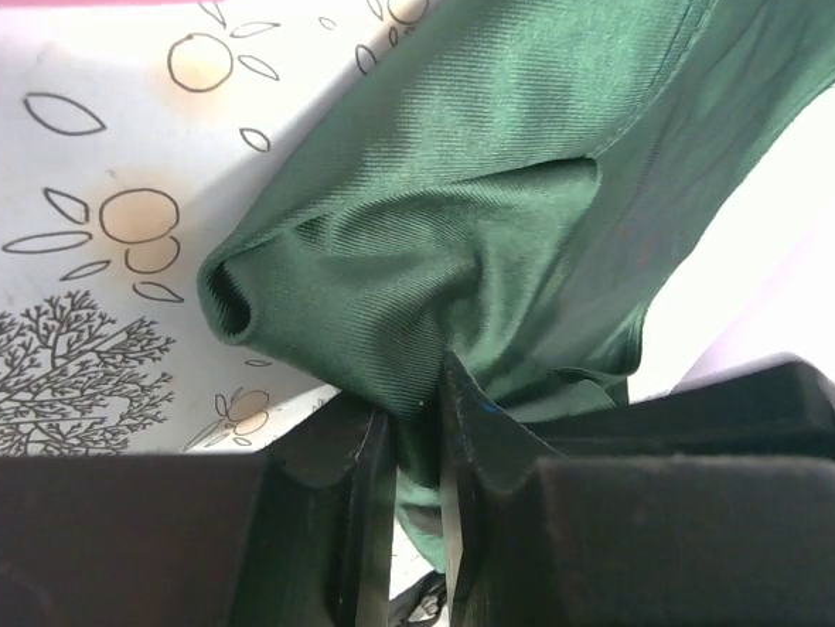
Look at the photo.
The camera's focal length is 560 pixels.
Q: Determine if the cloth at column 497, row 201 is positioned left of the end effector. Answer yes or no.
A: no
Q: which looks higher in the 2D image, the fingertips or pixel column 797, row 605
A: the fingertips
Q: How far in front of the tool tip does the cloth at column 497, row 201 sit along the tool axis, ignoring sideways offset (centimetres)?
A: 1.0 centimeters
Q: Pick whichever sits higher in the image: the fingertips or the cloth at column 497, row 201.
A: the cloth at column 497, row 201
